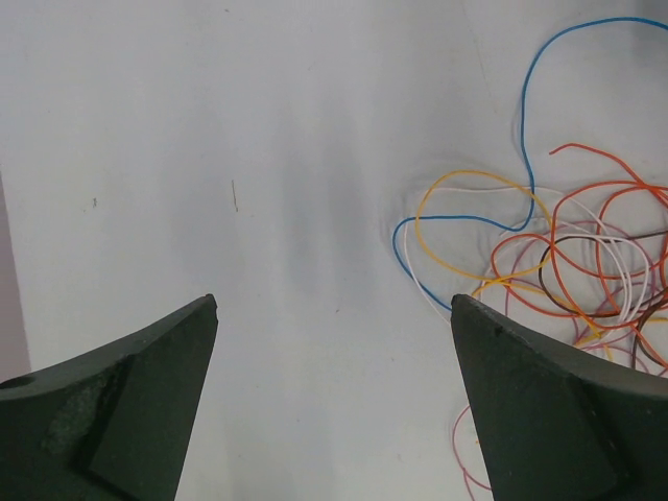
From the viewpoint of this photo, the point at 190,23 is 12.9in away.
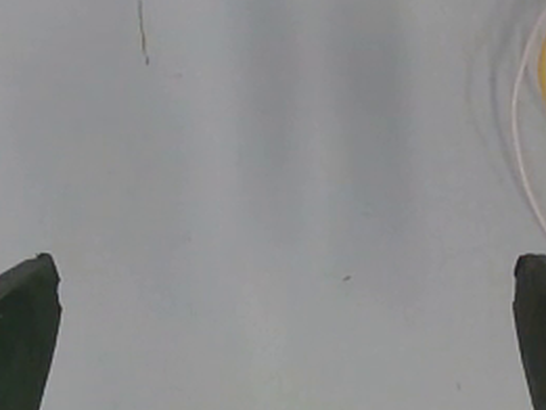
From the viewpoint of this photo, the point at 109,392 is 13.8in away.
